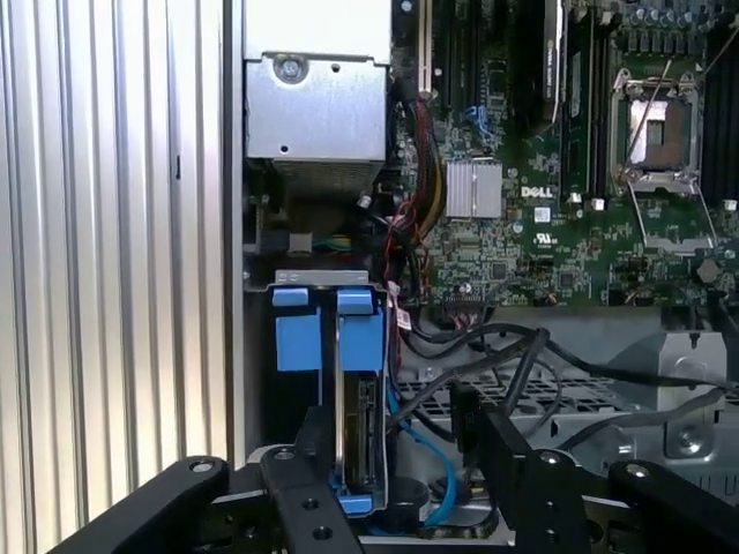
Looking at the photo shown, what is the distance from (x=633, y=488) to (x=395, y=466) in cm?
19.4

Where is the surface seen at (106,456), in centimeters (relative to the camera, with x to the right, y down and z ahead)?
(-20.9, 13.9, 36.2)

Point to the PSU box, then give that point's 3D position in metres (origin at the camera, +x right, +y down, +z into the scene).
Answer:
[313, 104], at (-0.025, -0.080, 0.204)

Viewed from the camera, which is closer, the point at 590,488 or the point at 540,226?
the point at 590,488

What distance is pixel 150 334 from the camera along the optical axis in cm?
36.4

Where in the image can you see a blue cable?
(449,487)

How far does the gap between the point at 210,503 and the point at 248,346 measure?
11.7cm

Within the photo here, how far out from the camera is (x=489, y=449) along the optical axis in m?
0.14

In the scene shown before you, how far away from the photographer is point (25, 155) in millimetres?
347

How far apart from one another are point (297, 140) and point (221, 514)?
0.15m

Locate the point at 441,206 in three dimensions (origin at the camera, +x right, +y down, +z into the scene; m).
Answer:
(0.047, -0.050, 0.298)

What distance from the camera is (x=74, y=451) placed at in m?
0.36

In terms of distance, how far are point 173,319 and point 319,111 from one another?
23.5cm

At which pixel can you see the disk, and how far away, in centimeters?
[360,428], 22.6 centimeters

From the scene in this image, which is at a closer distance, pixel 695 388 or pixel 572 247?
pixel 695 388

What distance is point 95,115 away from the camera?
0.35 metres

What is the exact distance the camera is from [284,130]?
20.4cm

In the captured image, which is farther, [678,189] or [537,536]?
[678,189]

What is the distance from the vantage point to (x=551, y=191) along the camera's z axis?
1.206 feet

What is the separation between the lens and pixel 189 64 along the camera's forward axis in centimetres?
36.1
